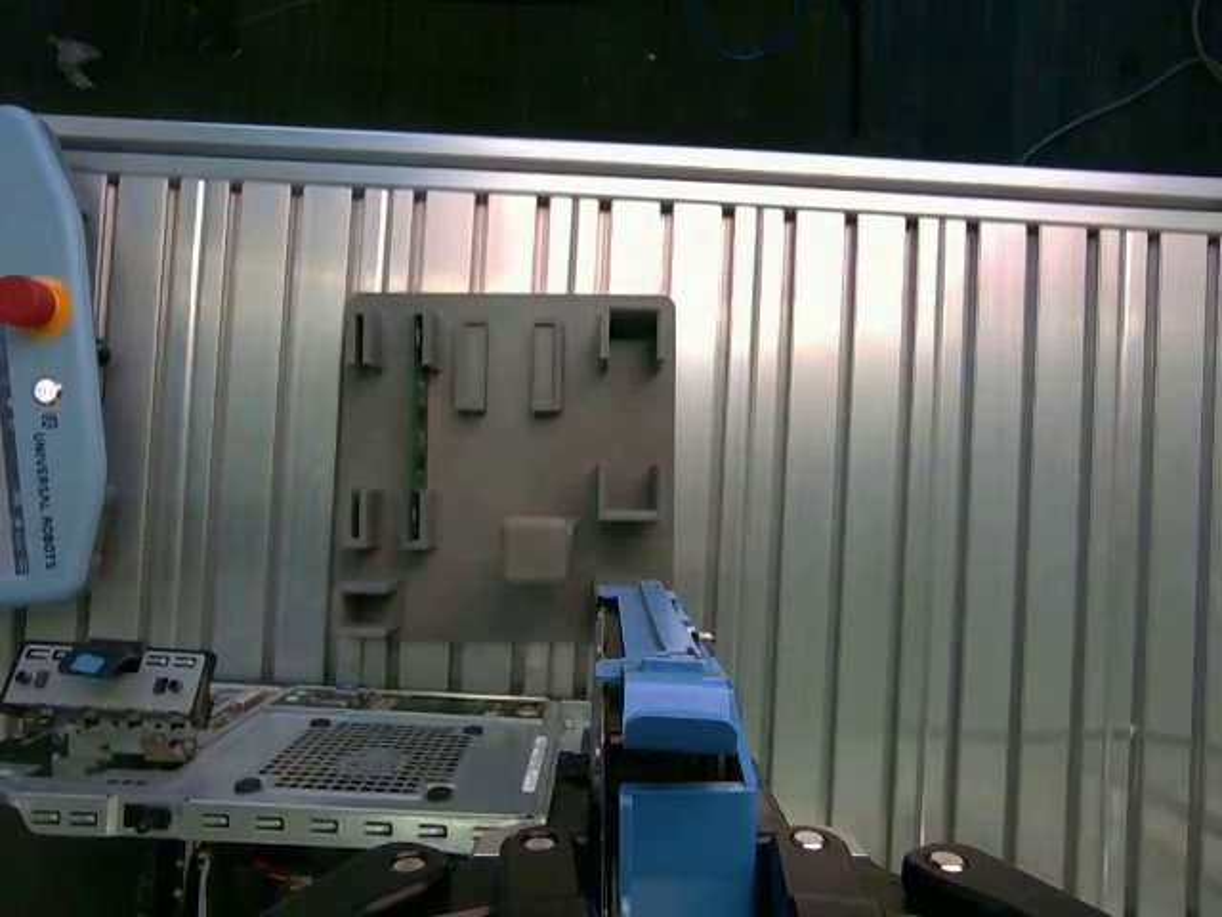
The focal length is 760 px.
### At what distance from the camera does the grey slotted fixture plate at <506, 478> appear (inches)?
Roughly 18.5 in.

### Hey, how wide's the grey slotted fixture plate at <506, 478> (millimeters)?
Roughly 208 mm.

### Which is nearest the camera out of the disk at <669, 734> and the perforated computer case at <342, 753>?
The disk.

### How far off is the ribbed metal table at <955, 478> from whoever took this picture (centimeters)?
Roughly 48.3 cm.

